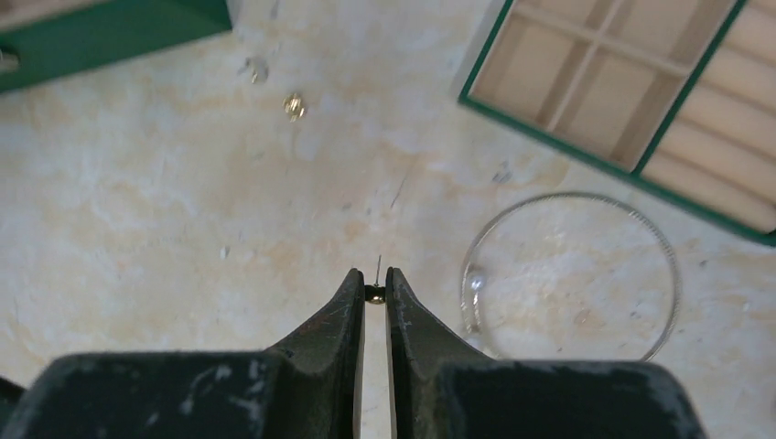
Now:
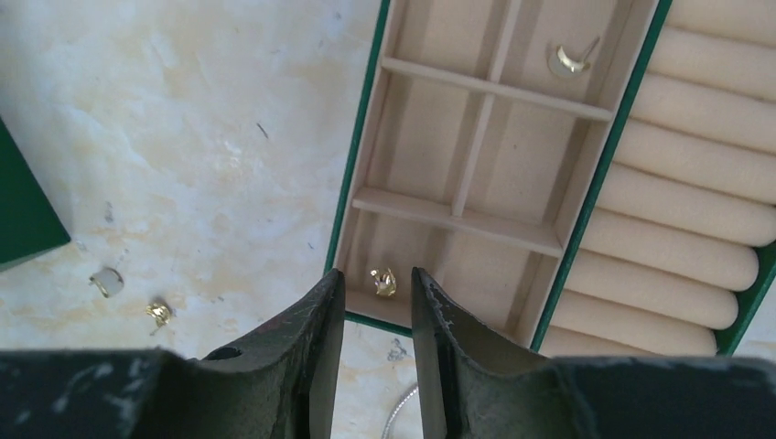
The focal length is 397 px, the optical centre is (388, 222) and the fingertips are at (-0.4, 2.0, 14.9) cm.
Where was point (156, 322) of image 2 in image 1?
[287, 117]
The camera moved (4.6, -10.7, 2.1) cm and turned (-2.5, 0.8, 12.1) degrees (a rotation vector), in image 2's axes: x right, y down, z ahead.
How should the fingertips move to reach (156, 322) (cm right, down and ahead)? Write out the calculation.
Same point in image 1: (287, 117)
Lens distortion: small
Without the rotation = (287, 117) rotated by (2.5, -0.8, -12.1) degrees = (258, 123)
Disparity in y = 123 - 322 = -199 px
Pixels from centre = 123 - 222 = -99 px
Depth = (focal length * move down - pixels from centre * move ahead) / disparity = (397 * (-10.7) - (-99) * 2.1) / (-199) = (-4247.9 - (-207.9)) / (-199) = -4040 / (-199) = 20.3 cm
Right of the camera ~ -12.0 cm
Down from the camera ~ 5.2 cm
From the fingertips = (right, down, depth) - fingertips = (-12.0, 5.2, 20.3) - (-0.4, 2.0, 14.9) = (-11.6, 3.2, 5.4) cm
Would the fingertips close on that exact spot? no
